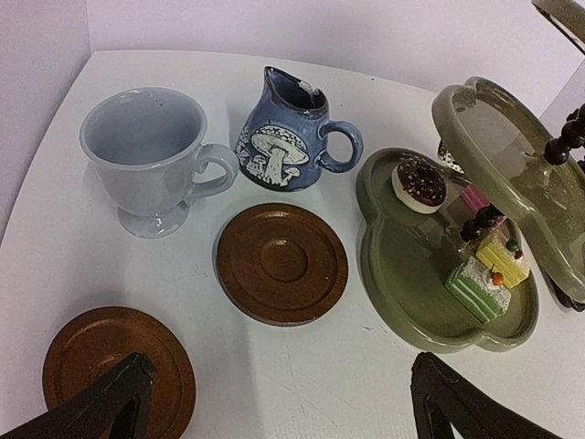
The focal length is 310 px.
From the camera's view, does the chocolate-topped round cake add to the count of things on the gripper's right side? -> yes
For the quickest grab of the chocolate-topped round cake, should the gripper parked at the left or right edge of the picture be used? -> right
